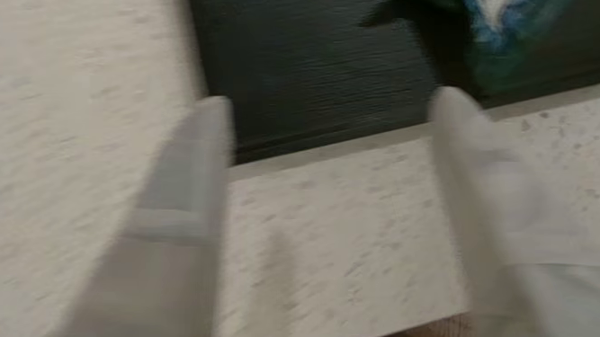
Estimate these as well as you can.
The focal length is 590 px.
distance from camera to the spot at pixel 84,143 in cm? 22.8 centimeters
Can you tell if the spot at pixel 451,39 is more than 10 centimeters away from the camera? Yes
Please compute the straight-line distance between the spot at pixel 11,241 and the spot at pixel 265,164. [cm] 10.5 centimeters
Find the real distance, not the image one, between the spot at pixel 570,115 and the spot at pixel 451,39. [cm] 6.2 centimeters
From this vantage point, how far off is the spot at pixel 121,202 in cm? 23.2 centimeters
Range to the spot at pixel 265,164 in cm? 23.8 centimeters
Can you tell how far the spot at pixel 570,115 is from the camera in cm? 24.9 centimeters
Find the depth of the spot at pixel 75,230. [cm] 23.0 centimeters
